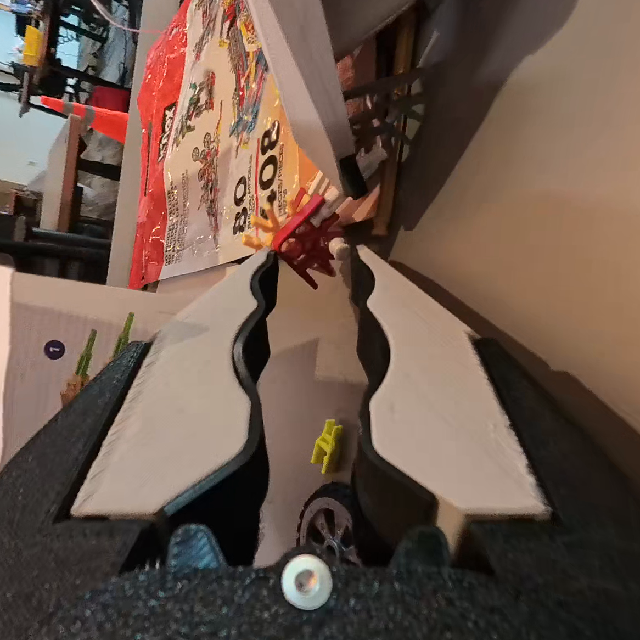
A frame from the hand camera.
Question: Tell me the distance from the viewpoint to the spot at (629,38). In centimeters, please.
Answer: 10.2

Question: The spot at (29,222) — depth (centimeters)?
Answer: 129.8

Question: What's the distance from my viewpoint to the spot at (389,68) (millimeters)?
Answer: 157

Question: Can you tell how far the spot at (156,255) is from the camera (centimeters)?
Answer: 36.3

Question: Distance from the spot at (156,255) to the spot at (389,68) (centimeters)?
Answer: 26.5

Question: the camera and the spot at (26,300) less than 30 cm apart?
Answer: yes

